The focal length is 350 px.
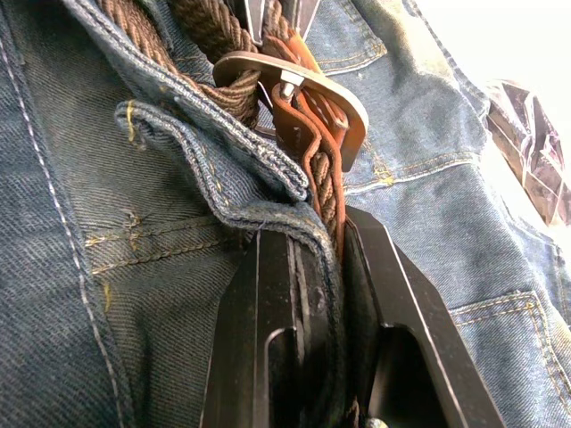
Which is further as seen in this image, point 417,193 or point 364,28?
point 364,28

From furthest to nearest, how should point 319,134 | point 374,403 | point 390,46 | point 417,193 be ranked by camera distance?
point 390,46, point 417,193, point 319,134, point 374,403

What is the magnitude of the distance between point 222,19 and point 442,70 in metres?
0.192

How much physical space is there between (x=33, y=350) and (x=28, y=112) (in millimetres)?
62

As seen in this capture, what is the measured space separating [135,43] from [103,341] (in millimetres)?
69

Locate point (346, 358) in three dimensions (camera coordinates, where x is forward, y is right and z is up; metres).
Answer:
(0.065, 0.011, -0.028)

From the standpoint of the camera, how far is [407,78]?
8.93 inches

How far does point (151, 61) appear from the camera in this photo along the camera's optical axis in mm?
75

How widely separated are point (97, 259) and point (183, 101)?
0.147 feet

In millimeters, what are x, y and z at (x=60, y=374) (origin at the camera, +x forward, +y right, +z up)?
(74, -48, -35)

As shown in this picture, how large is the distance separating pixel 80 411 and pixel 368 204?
5.06 inches

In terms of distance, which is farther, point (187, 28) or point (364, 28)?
point (364, 28)

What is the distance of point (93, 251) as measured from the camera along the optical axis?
0.284 feet

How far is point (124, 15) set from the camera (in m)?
0.082

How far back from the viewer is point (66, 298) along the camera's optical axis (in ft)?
0.262

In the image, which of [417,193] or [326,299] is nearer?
[326,299]

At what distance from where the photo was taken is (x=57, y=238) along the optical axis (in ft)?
0.276

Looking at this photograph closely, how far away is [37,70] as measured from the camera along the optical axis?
0.332ft

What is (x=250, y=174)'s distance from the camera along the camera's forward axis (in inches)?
3.27

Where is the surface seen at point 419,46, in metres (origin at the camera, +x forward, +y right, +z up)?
(0.233, 0.090, 0.110)

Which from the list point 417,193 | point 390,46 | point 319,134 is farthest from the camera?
point 390,46

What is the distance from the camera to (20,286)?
0.077m
